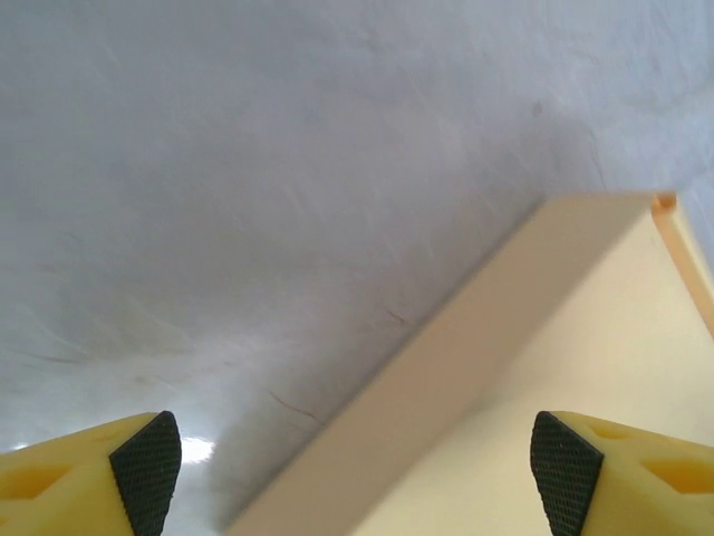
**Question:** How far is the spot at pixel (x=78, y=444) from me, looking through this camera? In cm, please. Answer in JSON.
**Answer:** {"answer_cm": 7.4}

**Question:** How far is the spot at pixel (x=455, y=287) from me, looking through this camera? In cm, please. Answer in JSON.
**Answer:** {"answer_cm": 14.2}

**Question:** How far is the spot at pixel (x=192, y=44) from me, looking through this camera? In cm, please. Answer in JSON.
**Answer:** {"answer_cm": 10.5}

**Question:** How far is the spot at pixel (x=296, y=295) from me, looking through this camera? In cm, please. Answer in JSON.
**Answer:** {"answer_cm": 12.4}

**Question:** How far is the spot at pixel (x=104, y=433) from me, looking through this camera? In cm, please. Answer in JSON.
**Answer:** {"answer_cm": 7.9}

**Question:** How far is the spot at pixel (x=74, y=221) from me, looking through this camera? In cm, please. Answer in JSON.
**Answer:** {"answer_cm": 10.3}

